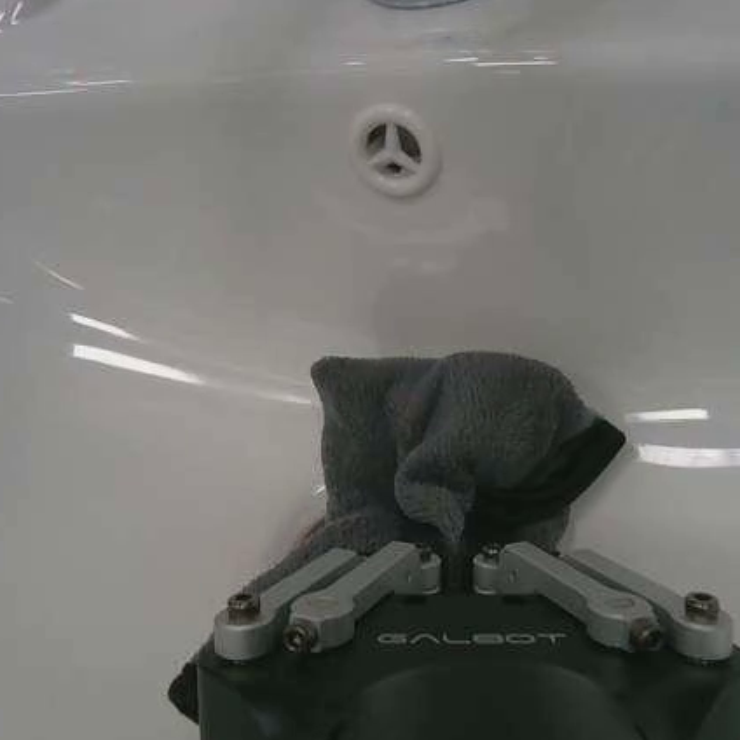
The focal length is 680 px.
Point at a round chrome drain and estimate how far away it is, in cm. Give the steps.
Position in the image: (393, 145)
Edge pixels: (396, 105), (396, 196)
Apparent size = 196 - 105 = 91 px
Real size ~ 2.7 cm
Distance = focal length * real size / apparent size = 680 * 2.7 / 91 = 20.2 cm
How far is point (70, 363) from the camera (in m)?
0.29
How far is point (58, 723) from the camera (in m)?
0.22
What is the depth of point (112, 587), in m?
0.25
